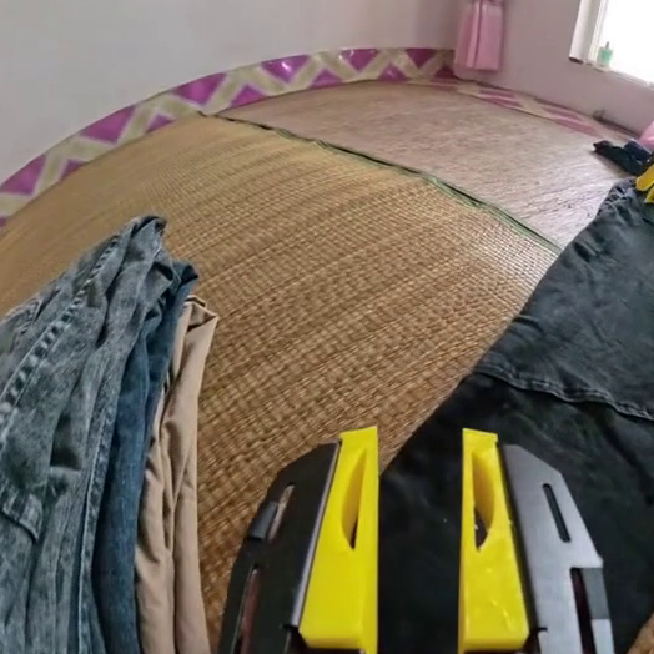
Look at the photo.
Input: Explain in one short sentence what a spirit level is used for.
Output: A spirit level is used to check whether a surface is perfectly horizontal or vertical.
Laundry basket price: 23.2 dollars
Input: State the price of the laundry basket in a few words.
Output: 23.2 dollars
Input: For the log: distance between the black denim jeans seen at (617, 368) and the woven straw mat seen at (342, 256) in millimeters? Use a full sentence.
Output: The direct distance between the black denim jeans seen at (617, 368) and the woven straw mat seen at (342, 256) works out to 486 millimeters.
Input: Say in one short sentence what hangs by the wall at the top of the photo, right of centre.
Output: It is a piece of pink fabric that looks like a curtain.
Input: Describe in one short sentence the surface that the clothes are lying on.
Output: They are lying on a woven straw mat.
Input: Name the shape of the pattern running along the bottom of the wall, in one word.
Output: Zigzag
